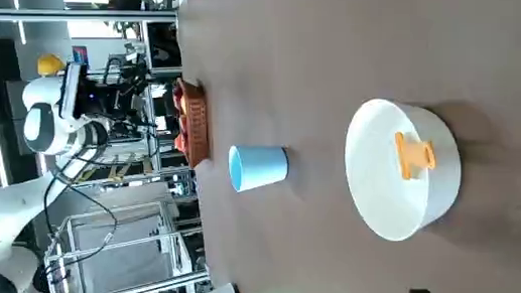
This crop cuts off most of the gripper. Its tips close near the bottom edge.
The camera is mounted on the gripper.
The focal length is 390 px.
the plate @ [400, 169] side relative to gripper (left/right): right
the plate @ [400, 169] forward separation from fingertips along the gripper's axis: 0.199 m
